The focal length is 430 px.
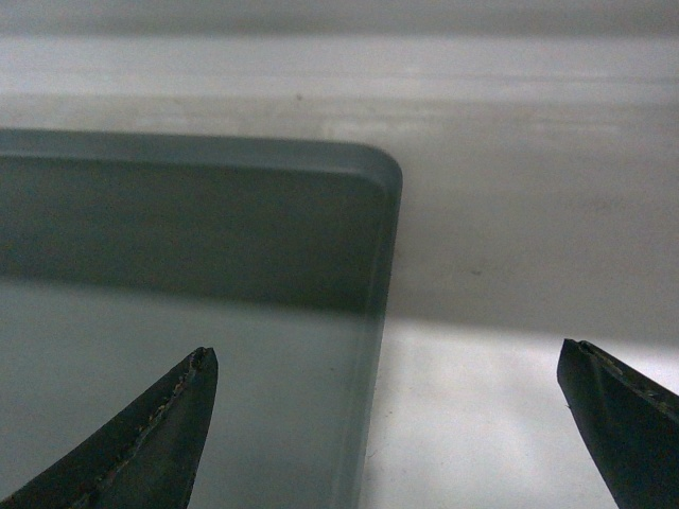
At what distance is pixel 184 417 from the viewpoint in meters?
0.08

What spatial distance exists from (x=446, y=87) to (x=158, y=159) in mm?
215

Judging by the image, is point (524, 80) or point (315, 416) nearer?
point (315, 416)

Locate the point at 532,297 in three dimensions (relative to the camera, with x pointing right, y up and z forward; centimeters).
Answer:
(8.7, -1.7, 19.9)

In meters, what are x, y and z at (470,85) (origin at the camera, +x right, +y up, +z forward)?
(0.093, 0.131, 0.317)

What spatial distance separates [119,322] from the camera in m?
0.20

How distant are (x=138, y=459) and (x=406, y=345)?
0.13m

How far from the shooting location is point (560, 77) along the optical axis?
30.4cm

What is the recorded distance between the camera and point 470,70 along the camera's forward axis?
0.31 meters

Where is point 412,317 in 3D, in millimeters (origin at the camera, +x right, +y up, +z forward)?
(30, -26, 194)

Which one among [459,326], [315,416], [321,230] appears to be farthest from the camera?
[321,230]

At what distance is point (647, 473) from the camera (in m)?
0.07

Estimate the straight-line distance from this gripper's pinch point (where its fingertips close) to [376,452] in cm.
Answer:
7.0

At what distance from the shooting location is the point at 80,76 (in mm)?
363

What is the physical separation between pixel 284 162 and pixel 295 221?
52mm

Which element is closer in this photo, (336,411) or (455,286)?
(336,411)

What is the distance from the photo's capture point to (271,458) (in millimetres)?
151

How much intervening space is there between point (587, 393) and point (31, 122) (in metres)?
0.43

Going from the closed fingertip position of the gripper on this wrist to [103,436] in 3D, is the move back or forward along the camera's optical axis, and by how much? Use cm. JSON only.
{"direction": "back", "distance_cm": 3.2}

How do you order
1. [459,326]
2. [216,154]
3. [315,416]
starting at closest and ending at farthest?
[315,416], [459,326], [216,154]

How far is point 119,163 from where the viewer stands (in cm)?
29.3

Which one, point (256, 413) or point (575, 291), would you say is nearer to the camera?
point (256, 413)

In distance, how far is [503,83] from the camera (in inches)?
12.29

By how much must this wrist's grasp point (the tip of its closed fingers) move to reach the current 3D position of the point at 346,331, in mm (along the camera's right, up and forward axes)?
(-9, -8, 85)

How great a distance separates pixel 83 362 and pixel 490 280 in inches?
7.51

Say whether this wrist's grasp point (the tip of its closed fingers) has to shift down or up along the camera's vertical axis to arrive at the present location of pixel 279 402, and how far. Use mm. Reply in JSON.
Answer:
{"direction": "down", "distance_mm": 33}
